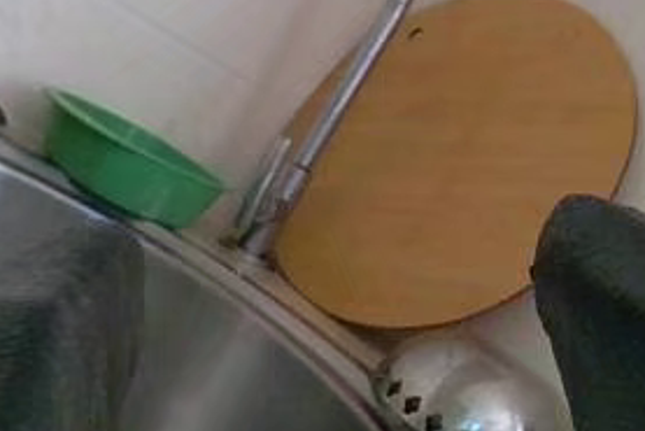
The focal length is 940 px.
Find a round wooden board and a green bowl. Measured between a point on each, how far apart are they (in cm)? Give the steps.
Round wooden board: pixel (497, 110), depth ≈ 67.4 cm
Green bowl: pixel (108, 154), depth ≈ 60.1 cm
Gap in the image plane ≈ 26.9 cm
Depth gap = 67.4 - 60.1 = 7.3 cm
Distance = √(gap in the image plane² + depth gap²) = √(26.9² + 7.3²) = 27.9 cm
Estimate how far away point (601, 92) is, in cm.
63.4
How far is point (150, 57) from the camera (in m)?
0.72
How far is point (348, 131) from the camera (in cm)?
74.3
